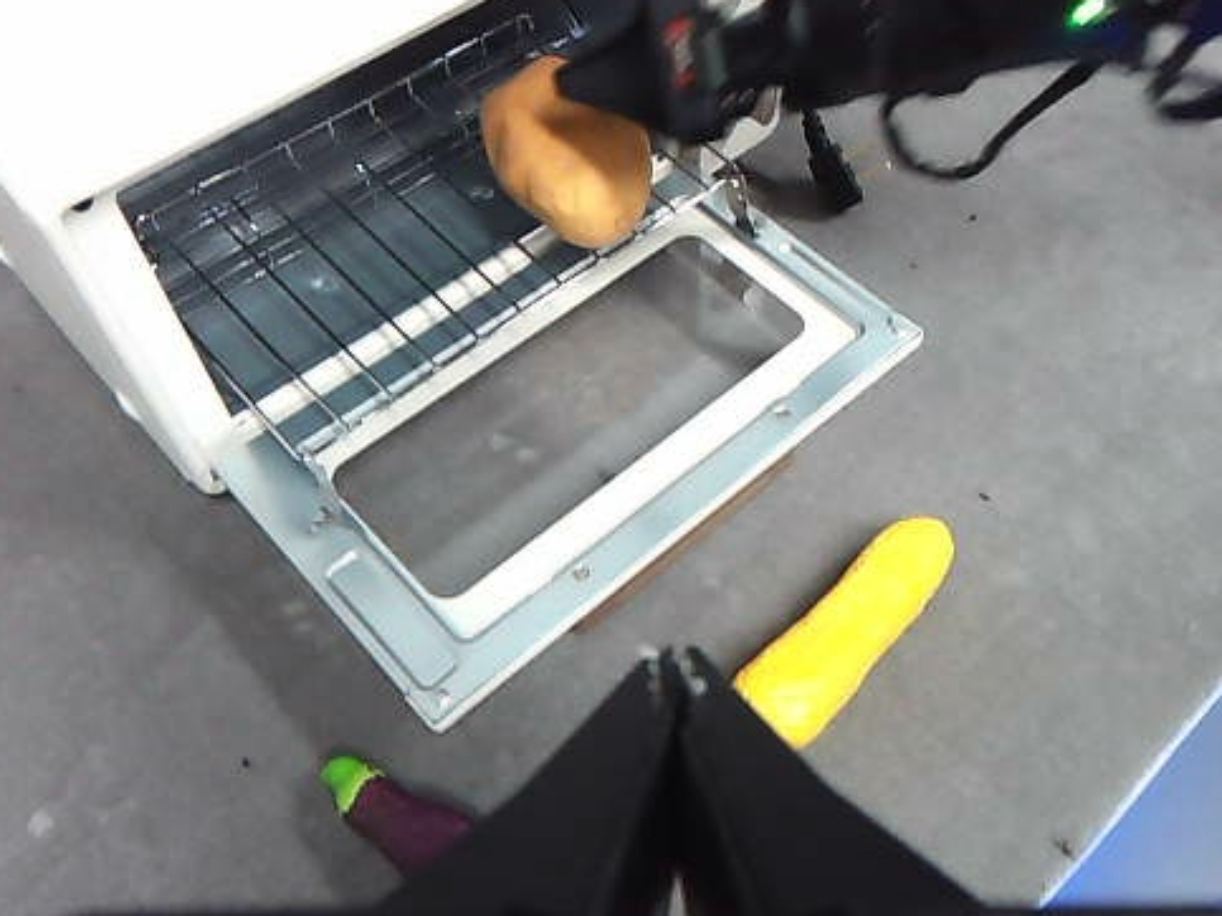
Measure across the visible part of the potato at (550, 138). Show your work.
True size ≈ 8.2 cm
Opposite edges: (495, 91), (638, 215)
Apparent size = √((638 - 495)² + (215 - 91)²) = 189 px
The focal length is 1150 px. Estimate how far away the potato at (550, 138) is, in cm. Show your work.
Depth = focal length × true size / apparent size = 1150 × 8.2 / 189 = 49.9 cm
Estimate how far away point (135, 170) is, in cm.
37.7
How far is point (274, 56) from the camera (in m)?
0.396
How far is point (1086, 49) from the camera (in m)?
0.378
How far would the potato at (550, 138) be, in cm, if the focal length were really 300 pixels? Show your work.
Depth = focal length × true size / apparent size = 300 × 8.2 / 189 = 13.0 cm
